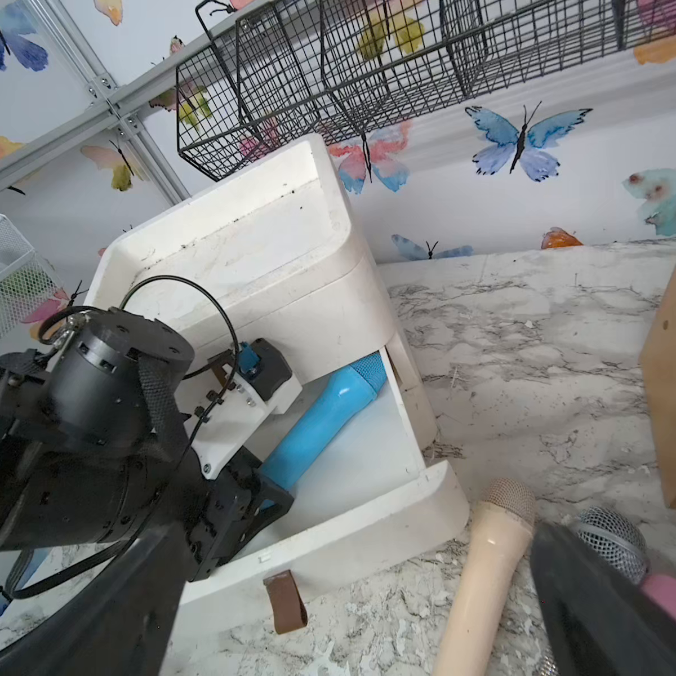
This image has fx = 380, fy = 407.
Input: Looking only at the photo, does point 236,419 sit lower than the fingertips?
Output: No.
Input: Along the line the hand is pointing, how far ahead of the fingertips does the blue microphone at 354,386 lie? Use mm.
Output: Looks like 212 millimeters.
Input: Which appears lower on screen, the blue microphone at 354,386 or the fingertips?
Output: In the frame, the fingertips appear lower than the blue microphone at 354,386.
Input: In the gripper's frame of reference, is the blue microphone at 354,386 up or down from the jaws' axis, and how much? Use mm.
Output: Go 94 millimeters down.
